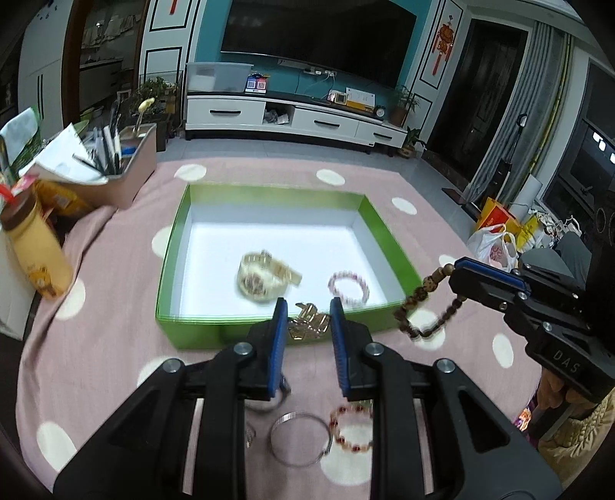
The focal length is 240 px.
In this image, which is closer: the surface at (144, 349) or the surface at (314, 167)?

the surface at (144, 349)

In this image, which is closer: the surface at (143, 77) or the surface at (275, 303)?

the surface at (275, 303)

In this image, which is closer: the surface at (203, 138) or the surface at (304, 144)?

the surface at (203, 138)

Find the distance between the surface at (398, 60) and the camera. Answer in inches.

65.7 inches

